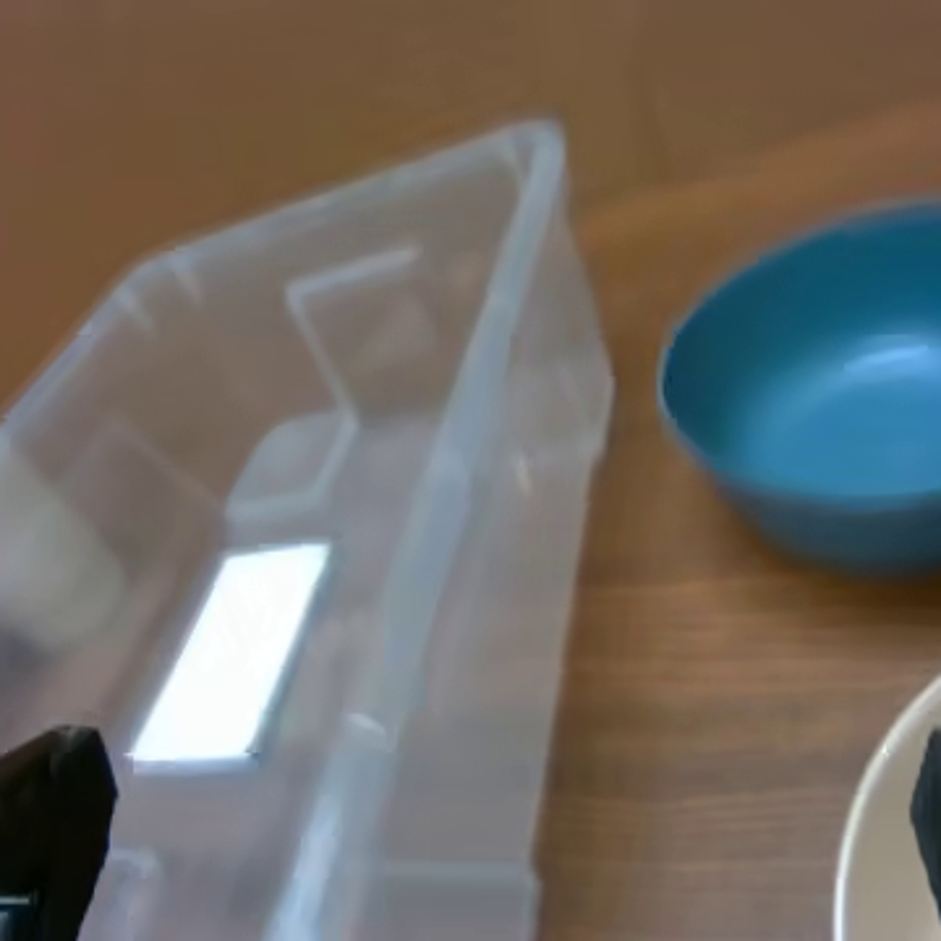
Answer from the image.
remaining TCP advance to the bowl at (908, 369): 11 inches
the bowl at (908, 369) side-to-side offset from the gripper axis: right 7 inches
